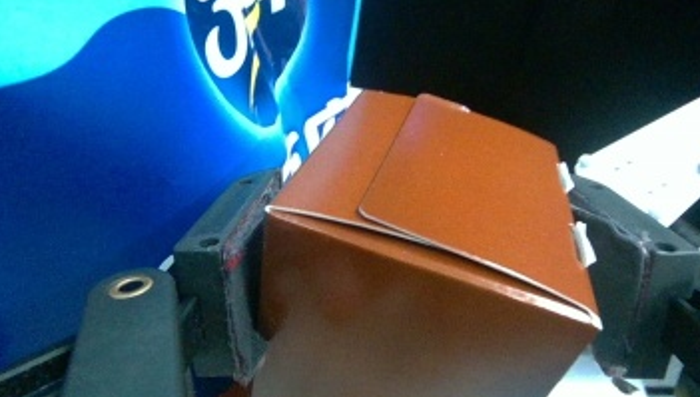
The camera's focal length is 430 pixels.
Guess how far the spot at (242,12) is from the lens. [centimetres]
~9.8 cm
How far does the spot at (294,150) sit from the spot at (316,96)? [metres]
~0.023 m
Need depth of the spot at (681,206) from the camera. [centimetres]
~18.0 cm
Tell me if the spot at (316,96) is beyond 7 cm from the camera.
Yes
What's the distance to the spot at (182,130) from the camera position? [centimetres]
~8.3 cm
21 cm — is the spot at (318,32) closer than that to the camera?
Yes
